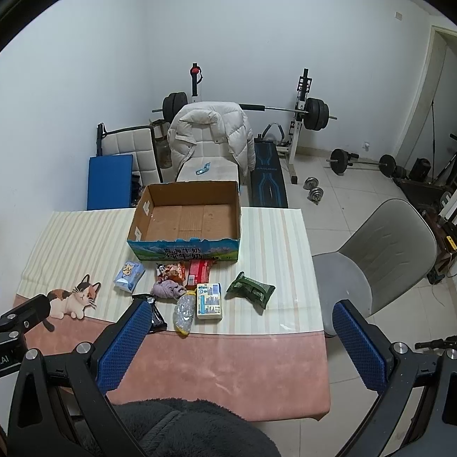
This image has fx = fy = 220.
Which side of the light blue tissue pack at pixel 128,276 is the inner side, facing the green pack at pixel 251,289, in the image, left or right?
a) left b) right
b
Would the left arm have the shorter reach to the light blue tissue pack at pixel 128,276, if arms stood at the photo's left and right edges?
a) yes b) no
a
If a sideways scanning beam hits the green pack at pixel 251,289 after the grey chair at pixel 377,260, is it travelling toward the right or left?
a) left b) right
a
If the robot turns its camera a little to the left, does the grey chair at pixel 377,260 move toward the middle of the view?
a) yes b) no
b
